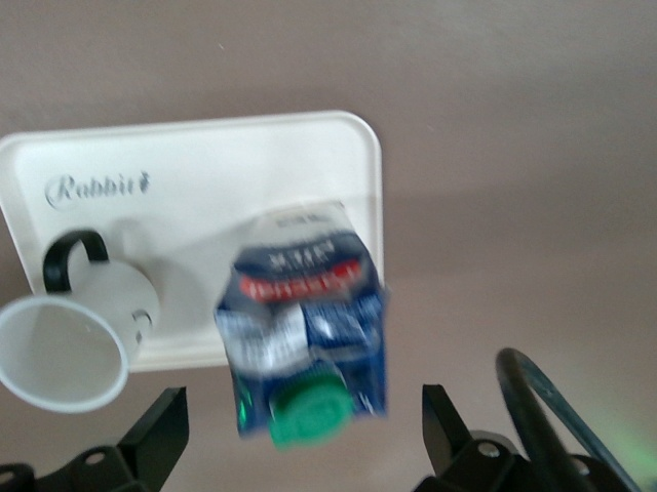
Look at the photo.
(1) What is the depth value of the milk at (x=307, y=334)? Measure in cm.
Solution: 15.3 centimetres.
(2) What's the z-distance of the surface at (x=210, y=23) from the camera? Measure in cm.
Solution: 29.0 centimetres.
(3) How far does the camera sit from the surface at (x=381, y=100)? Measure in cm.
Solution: 31.6 centimetres.
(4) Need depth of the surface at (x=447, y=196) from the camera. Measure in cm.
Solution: 34.7 centimetres.
